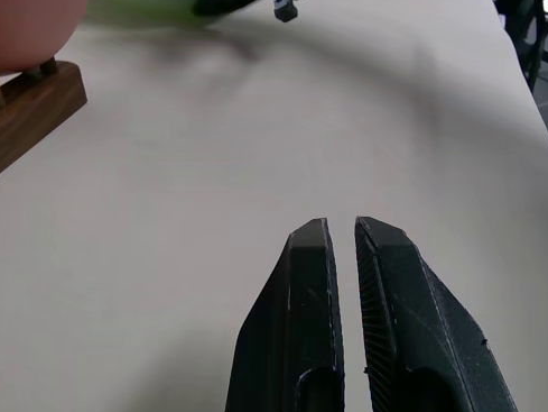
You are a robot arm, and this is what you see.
The nearer to the camera, of the spot at pixel (485, 397) and the spot at pixel (442, 89), is the spot at pixel (485, 397).
The nearer to the camera, of the spot at pixel (389, 291) and the spot at pixel (453, 172), is the spot at pixel (389, 291).
The nearer to the camera, of the spot at pixel (363, 106) and the spot at pixel (326, 310), is the spot at pixel (326, 310).
The spot at pixel (484, 117) is at a depth of 26 cm.
The straight-line distance between the spot at pixel (363, 106) and the spot at pixel (442, 89) is 7 cm.
